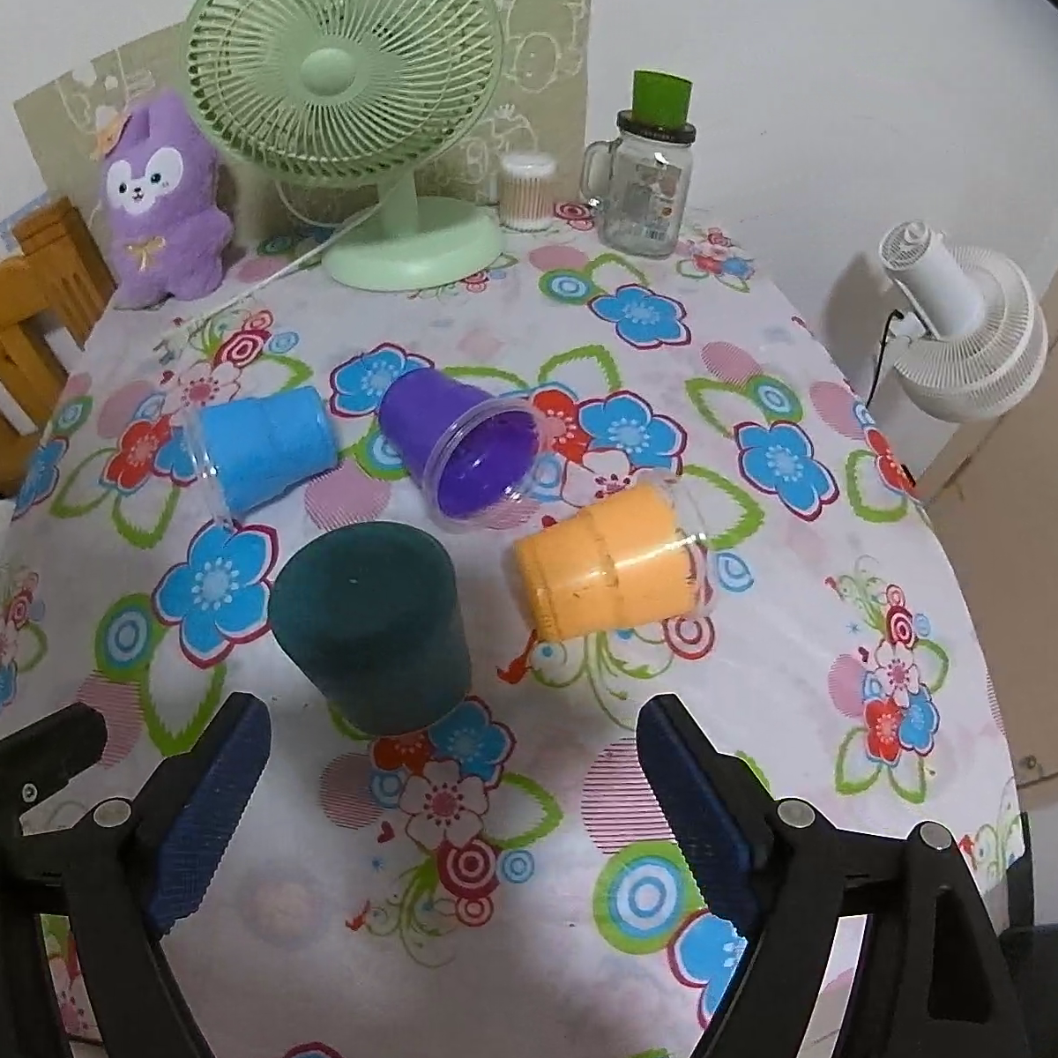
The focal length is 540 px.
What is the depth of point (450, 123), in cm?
28.8
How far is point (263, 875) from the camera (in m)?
0.219
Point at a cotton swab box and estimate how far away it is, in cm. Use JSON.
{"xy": [527, 185], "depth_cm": 43.3}
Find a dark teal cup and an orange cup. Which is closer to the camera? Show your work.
Dark teal cup: at (369, 627), depth: about 16.6 cm
Orange cup: at (610, 560), depth: about 22.6 cm
Compare the depths: 16.6 < 22.6
Closer: dark teal cup
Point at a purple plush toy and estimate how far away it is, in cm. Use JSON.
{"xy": [160, 209], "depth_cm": 37.7}
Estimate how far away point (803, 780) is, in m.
0.221
